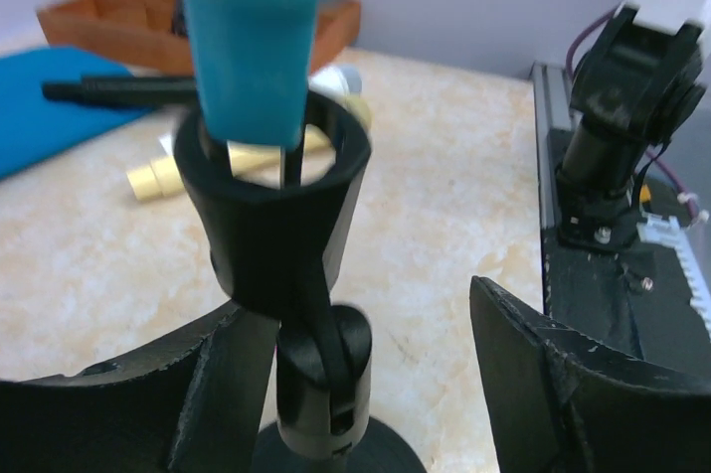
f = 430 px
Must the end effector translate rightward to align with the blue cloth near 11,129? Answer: No.
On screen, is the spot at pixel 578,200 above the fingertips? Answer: Yes.
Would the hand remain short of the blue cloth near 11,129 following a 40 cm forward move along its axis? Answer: No.
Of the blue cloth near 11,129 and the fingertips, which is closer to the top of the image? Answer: The blue cloth near 11,129.
